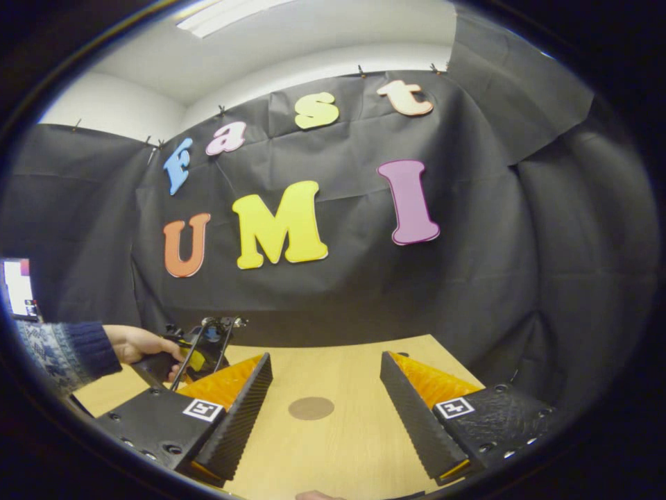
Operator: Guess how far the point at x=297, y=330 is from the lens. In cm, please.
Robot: around 72.8 cm
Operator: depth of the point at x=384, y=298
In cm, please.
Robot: around 67.3 cm
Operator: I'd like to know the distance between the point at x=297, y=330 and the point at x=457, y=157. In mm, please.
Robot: around 890 mm
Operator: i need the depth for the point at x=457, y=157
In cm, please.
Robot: around 62.5 cm
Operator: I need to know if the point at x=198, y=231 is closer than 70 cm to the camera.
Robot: nope
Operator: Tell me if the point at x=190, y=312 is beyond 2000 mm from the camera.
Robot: nope
